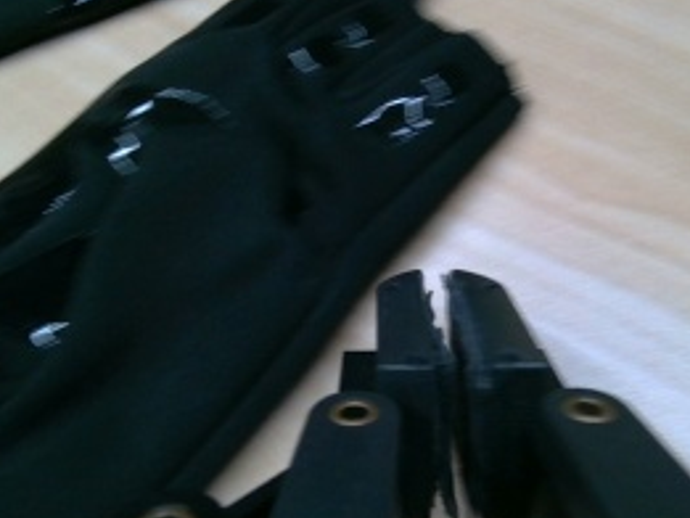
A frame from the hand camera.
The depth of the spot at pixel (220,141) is 5.7 inches.
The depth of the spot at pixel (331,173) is 5.5 inches.
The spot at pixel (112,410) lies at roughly 4.1 inches from the camera.
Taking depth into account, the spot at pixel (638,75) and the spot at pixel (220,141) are 4.4 inches apart.
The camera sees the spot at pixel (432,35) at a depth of 6.3 inches.
